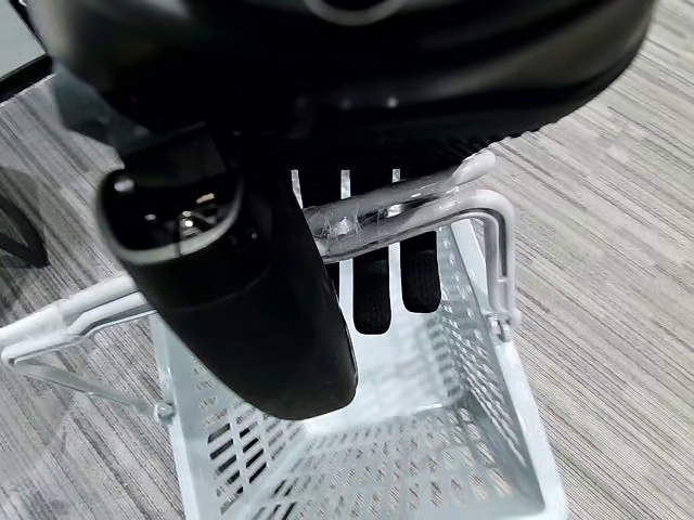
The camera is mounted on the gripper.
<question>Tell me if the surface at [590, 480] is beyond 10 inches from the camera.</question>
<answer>yes</answer>
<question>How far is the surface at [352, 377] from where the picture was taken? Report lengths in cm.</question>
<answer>9.9 centimeters</answer>
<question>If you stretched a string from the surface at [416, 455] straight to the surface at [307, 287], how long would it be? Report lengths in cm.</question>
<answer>37.4 centimeters</answer>
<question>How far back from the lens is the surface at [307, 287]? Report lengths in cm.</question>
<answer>6.5 centimeters</answer>
